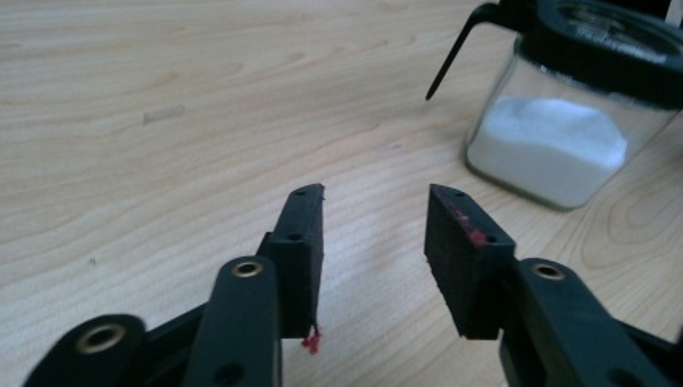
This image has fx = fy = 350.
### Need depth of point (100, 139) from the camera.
0.171 m.

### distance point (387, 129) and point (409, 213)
0.066 m.

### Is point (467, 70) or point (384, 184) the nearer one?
Point (384, 184).

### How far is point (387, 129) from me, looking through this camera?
0.215 m.

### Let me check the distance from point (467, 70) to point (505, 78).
0.133 m.

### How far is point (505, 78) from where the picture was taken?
0.169 m.

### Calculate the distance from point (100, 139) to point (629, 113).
0.241 m.

